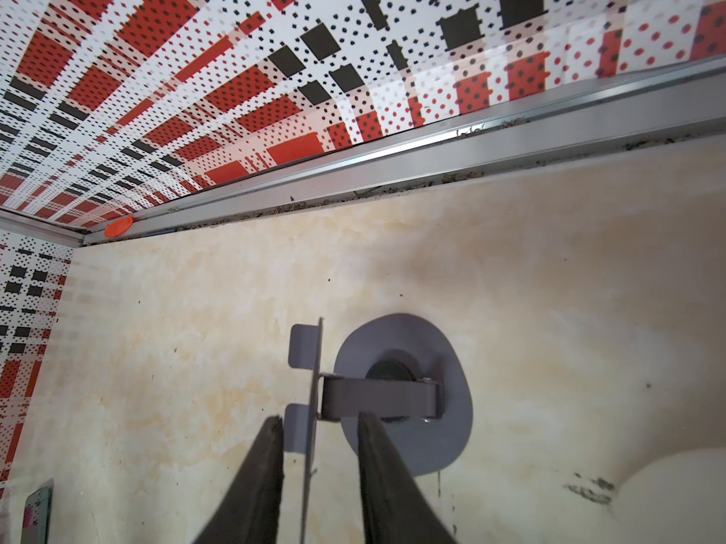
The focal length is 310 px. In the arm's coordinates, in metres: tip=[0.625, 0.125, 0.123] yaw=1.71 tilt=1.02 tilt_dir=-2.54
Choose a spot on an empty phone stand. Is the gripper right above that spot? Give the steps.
Empty phone stand: pixel (378, 394)
Going straight down, the gripper lands at: (421, 423)
Offset right in the picture ≈ -0.005 m
Offset up in the picture ≈ 0.014 m
Picture right, in the arm's axes = (cos(yaw), sin(yaw)) = (cos(1.71), sin(1.71)) = (-0.139, 0.990)
Picture up, in the arm's axes = (-sin(yaw), cos(yaw)) = (-0.990, -0.139)
Move = offset right × picture right + offset up × picture up = -0.005 × (-0.139, 0.990) + 0.014 × (-0.990, -0.139) = (-0.013, -0.007) m
Goal = tip + move = (0.625, 0.125) + (-0.013, -0.007) = (0.612, 0.118) m
Length of the move = √((-0.013)² + (-0.007)²) = 0.015 m
Lined up (within 0.02 m)? 0.015 < 0.02, so yes
